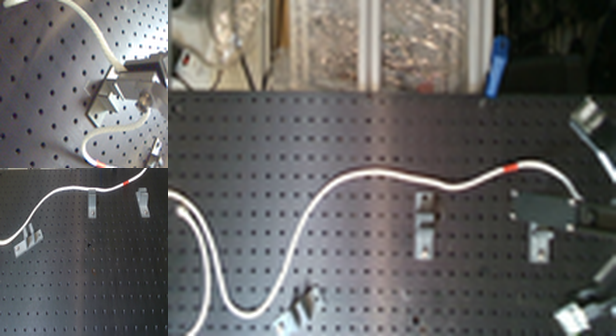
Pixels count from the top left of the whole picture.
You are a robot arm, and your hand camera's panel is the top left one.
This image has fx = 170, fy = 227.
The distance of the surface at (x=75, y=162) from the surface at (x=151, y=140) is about 20.5 centimeters.
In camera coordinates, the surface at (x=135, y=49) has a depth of 31.2 centimeters.
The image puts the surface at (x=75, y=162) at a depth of 24.6 centimeters.
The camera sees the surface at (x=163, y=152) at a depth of 40.0 centimeters.
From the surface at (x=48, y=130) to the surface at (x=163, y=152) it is 33.2 centimeters.
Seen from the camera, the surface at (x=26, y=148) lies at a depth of 20.3 centimeters.
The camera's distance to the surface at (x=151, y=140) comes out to 35.9 centimeters.
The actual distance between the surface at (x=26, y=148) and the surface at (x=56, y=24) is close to 13.0 centimeters.
